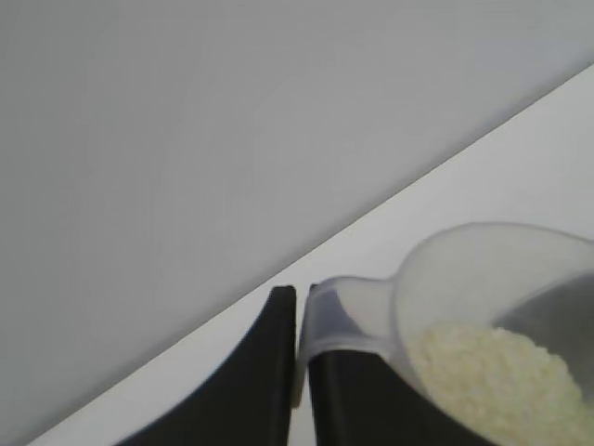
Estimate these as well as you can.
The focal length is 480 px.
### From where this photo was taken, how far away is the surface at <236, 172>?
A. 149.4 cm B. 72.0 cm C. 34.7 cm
C. 34.7 cm

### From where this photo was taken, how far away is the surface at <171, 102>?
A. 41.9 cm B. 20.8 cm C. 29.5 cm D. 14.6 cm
C. 29.5 cm

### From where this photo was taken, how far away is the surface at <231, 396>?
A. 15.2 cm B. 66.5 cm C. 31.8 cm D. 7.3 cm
D. 7.3 cm

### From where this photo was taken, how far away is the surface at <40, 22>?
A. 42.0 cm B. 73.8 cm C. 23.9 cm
C. 23.9 cm

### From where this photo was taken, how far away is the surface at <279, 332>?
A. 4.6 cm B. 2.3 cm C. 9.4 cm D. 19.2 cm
C. 9.4 cm

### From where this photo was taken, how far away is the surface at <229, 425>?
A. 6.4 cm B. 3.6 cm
A. 6.4 cm

